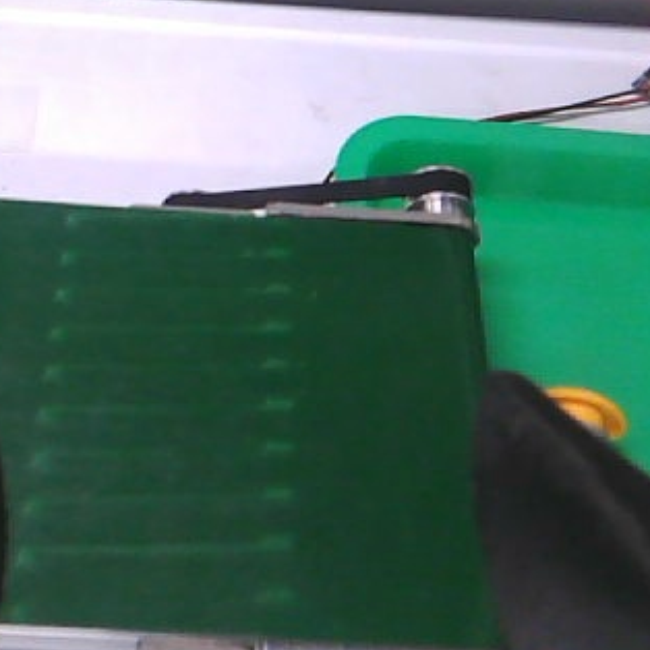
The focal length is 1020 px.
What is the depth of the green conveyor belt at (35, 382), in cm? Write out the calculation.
Actual size ≈ 14.1 cm
Edges: (22, 621), (45, 203)
Size in the image = √((45 - 22)² + (621 - 203)²) = 419 px
Distance = focal length · actual size / size in the image = 1020 · 14.1 / 419 = 34.3 cm
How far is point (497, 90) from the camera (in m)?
0.513
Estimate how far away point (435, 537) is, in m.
0.310
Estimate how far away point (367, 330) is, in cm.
35.0
